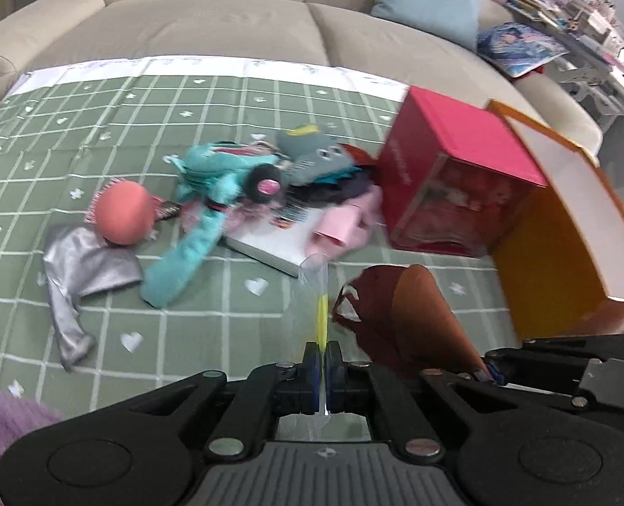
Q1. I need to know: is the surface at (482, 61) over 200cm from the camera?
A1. no

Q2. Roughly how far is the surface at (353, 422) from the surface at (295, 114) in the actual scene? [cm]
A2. approximately 36.5cm

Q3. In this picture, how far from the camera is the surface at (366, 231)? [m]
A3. approximately 0.297m

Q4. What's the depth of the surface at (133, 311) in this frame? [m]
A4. approximately 0.217m

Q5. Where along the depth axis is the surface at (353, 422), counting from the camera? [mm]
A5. approximately 206mm

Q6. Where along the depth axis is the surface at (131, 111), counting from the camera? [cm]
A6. approximately 35.5cm

